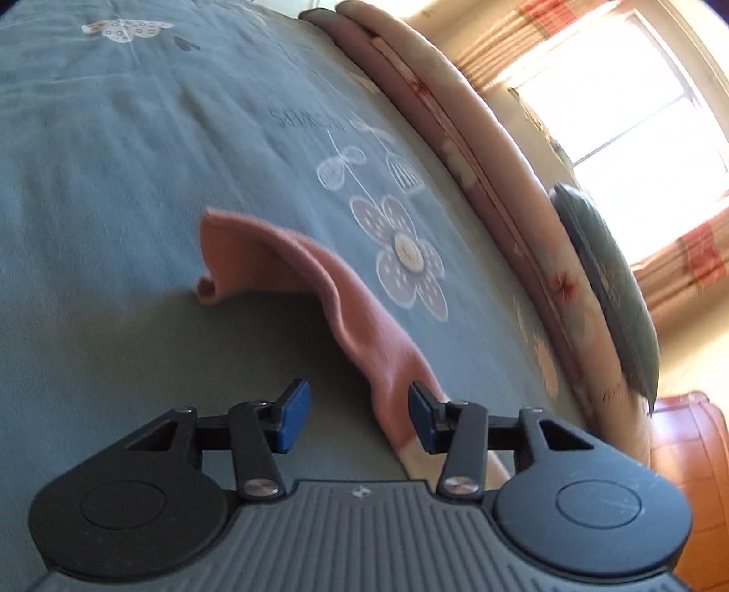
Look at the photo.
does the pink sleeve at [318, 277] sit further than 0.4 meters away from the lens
no
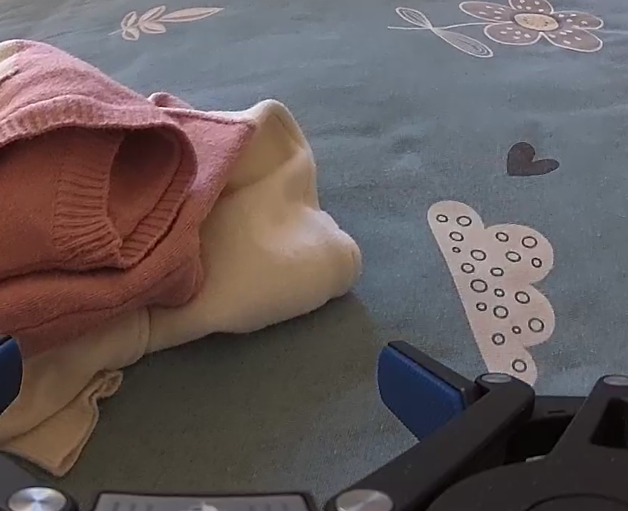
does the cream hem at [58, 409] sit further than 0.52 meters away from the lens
no
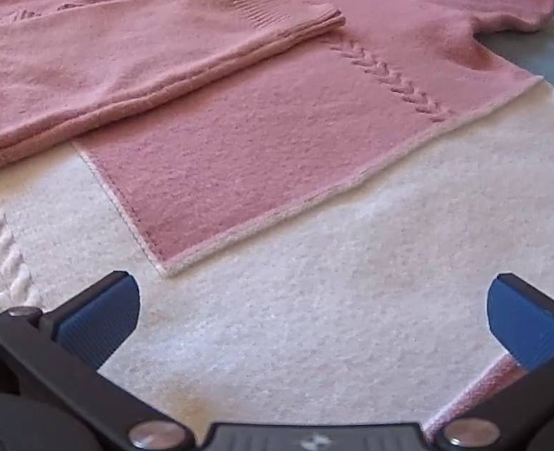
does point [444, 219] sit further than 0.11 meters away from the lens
yes
